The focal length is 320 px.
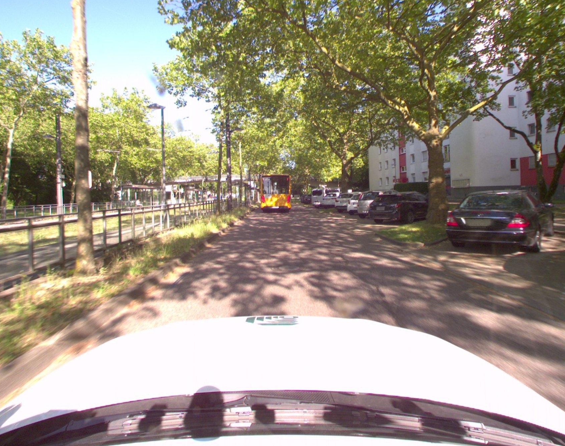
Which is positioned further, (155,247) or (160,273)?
(155,247)

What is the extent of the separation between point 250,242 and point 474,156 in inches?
1034

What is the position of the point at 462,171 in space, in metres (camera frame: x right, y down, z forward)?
(16.54, -4.73, 30.18)

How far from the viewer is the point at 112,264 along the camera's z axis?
6404 mm

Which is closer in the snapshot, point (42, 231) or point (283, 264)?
point (283, 264)

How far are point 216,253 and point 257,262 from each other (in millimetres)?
1581

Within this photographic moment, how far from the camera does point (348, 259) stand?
24.4ft

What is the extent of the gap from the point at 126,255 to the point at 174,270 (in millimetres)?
1637

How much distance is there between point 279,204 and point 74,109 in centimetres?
2148

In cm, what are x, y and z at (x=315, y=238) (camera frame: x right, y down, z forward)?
(112, 49, 1105)

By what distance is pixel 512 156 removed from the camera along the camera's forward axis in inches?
1132

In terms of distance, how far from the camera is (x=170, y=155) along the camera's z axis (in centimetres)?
4413

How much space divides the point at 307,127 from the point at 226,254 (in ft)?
78.2

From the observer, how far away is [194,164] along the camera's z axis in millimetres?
63464

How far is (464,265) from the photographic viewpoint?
671 centimetres

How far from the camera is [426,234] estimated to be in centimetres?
1016

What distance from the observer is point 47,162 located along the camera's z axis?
42.8 meters

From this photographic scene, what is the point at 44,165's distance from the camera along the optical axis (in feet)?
137

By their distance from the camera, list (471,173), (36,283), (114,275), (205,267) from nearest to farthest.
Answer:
1. (36,283)
2. (114,275)
3. (205,267)
4. (471,173)

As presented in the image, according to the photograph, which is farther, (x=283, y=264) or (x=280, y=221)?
(x=280, y=221)

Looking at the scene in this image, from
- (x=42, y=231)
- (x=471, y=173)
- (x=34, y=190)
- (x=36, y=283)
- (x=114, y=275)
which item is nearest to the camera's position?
(x=36, y=283)

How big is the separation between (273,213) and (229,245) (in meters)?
15.9

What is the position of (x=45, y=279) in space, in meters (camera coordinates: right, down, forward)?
(-3.62, 0.85, 4.87)
